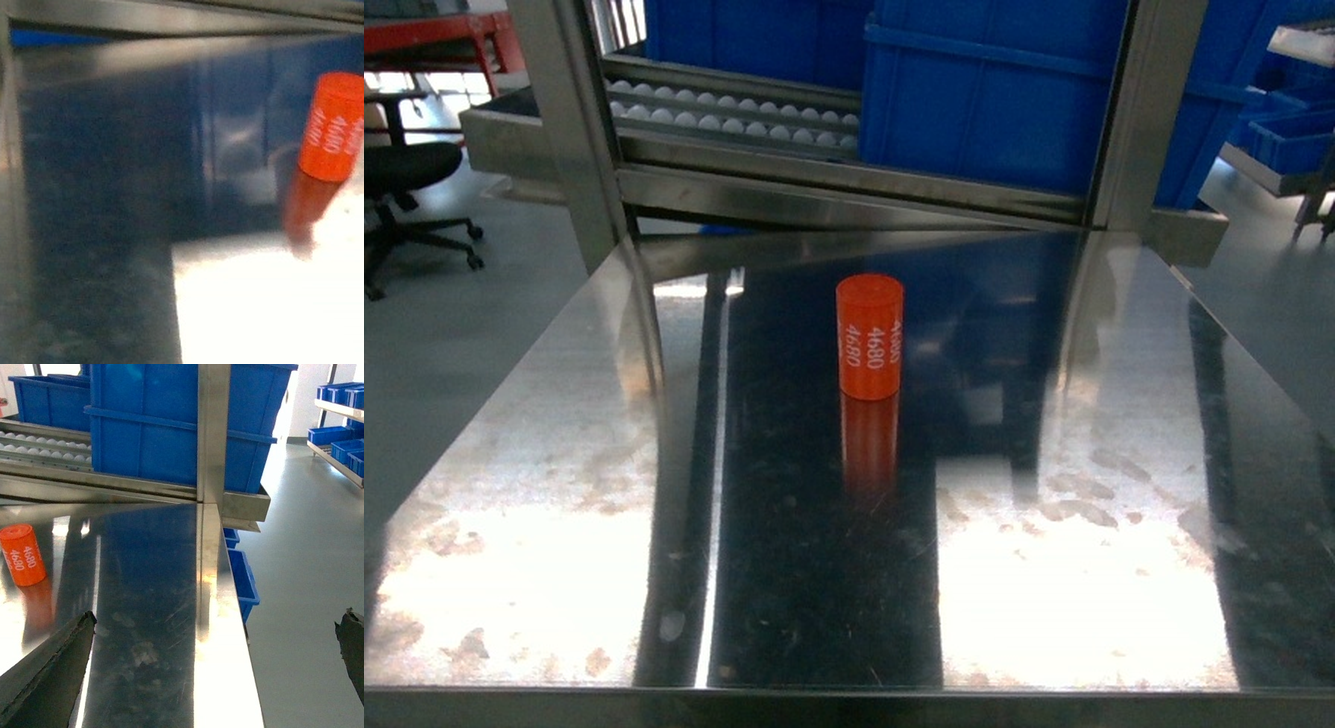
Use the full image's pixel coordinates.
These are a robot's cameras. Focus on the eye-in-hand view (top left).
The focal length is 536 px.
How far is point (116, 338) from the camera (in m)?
0.322
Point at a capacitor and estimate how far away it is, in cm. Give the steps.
Location: (335, 127)
Opposite edges: (318, 179), (352, 72)
Size in pixels = √((352 - 318)² + (179 - 72)²) = 112 px
True size ≈ 9.4 cm
Depth = focal length × true size / size in pixels = 536 × 9.4 / 112 = 45.0 cm
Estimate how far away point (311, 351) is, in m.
0.314
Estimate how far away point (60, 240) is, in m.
0.396
